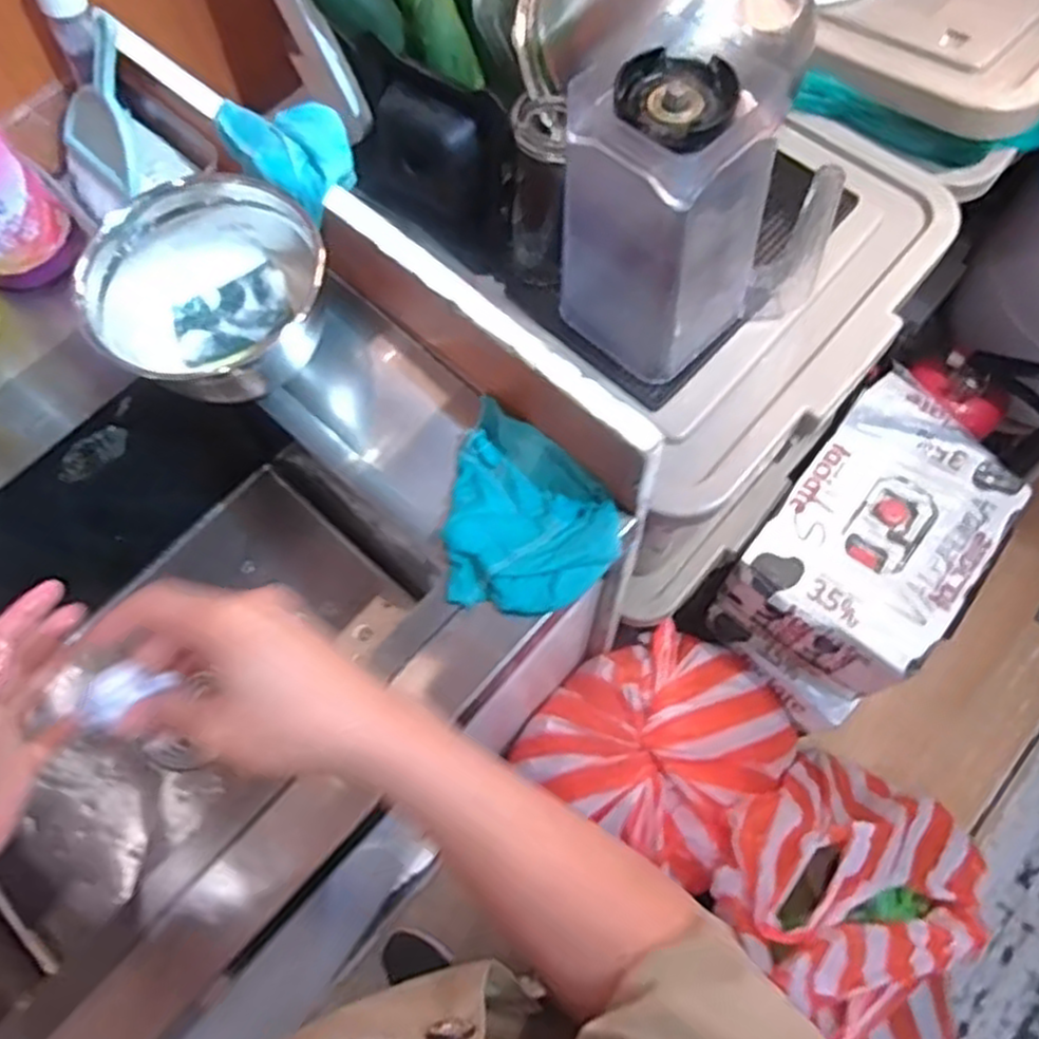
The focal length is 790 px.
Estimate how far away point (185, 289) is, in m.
0.546
